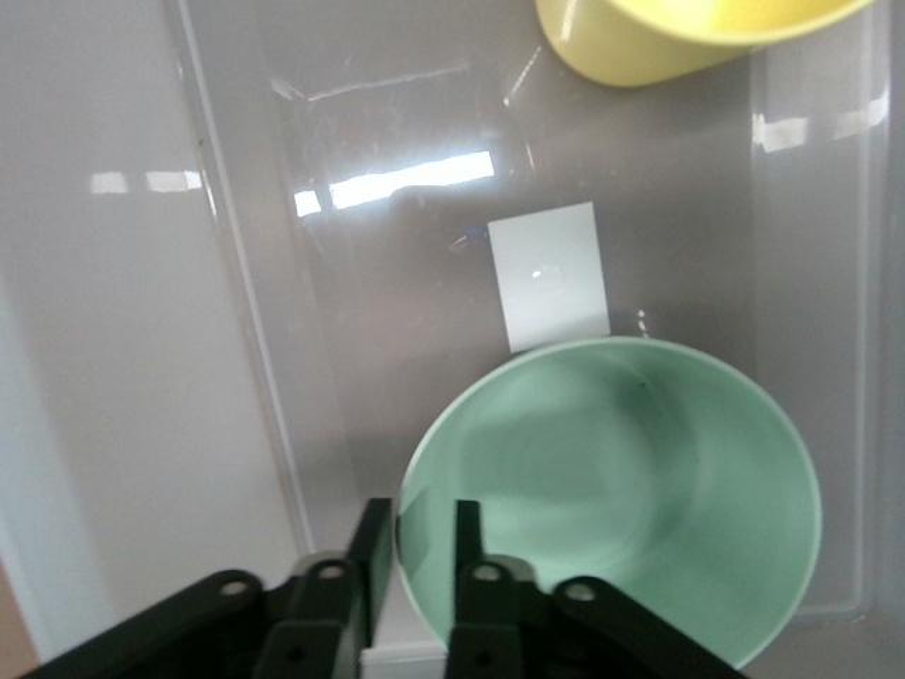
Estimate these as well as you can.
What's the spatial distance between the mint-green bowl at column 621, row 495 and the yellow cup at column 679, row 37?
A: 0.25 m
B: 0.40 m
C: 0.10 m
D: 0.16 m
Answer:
D
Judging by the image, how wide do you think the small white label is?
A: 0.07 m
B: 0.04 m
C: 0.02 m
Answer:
B
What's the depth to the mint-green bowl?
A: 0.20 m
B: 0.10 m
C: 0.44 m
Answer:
A
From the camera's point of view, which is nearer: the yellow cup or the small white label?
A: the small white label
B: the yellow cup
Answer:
B
